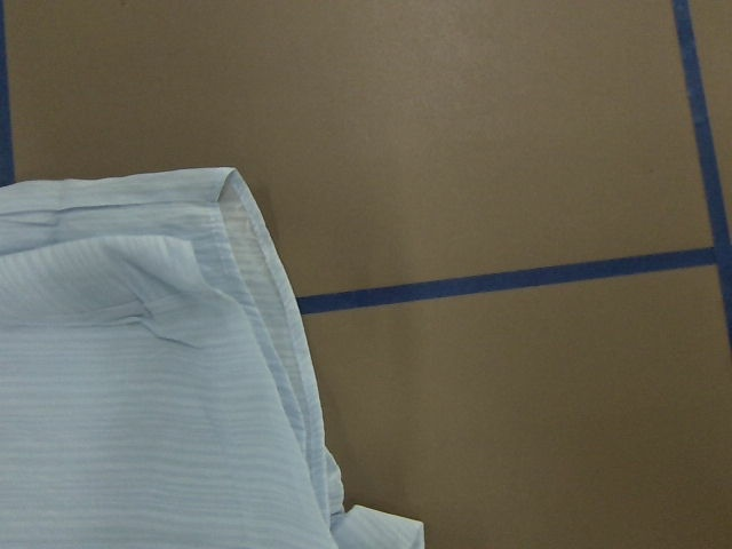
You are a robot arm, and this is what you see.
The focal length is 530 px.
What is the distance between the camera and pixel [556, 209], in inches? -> around 11.7 inches
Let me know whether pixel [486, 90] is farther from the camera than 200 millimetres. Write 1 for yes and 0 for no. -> 1
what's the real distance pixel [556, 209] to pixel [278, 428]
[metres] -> around 0.192 metres
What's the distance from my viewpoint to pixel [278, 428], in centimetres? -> around 27.0 centimetres
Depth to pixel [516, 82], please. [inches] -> around 12.0 inches
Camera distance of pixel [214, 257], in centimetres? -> around 28.3 centimetres
